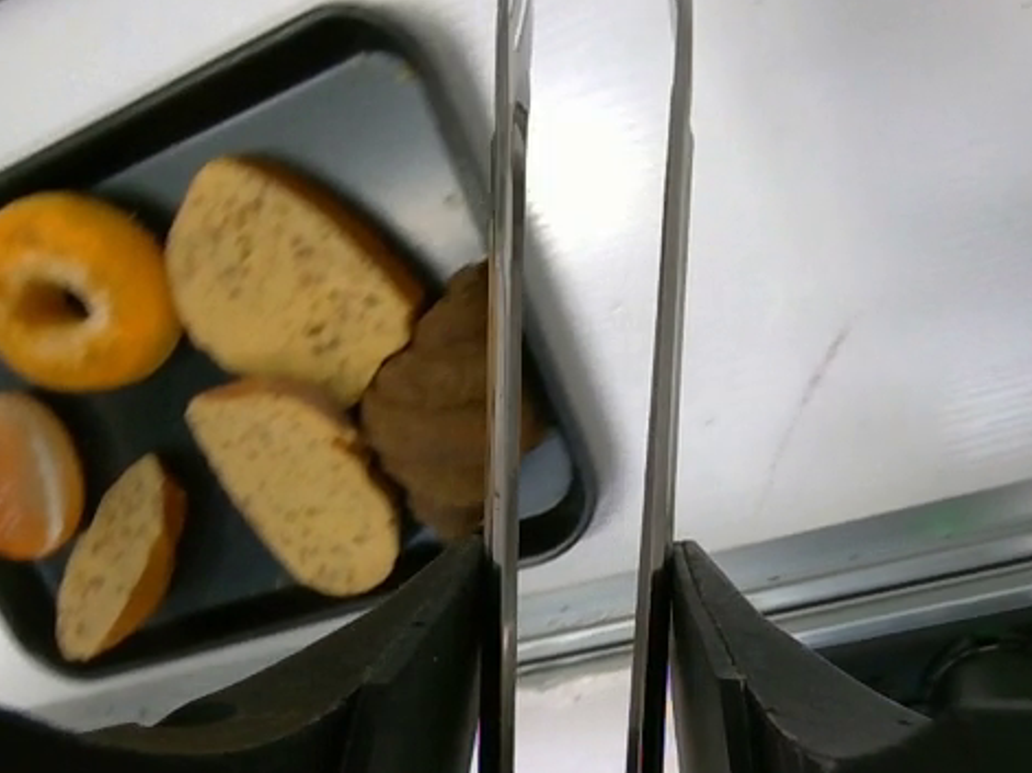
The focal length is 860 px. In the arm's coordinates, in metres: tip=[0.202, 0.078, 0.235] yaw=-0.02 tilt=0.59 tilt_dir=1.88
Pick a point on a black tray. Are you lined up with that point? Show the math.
Black tray: at (331, 95)
Where the gripper would land: (712, 331)
Offset right in the image ≈ -0.160 m
Offset up in the image ≈ 0.093 m
Image right, in the arm's axes = (cos(yaw), sin(yaw)) = (cos(-0.02), sin(-0.02)) = (1.000, -0.020)
Image up, in the arm's axes = (-sin(yaw), cos(yaw)) = (0.020, 1.000)
Move = offset right × image right + offset up × image up = -0.160 × (1.000, -0.020) + 0.093 × (0.020, 1.000) = (-0.158, 0.096) m
New position = tip + move = (0.202, 0.078) + (-0.158, 0.096) = (0.044, 0.174) m
Length of the move = √((-0.158)² + 0.096²) = 0.185 m
Lined up (within 0.02 m)? 0.185 ≥ 0.02, so no
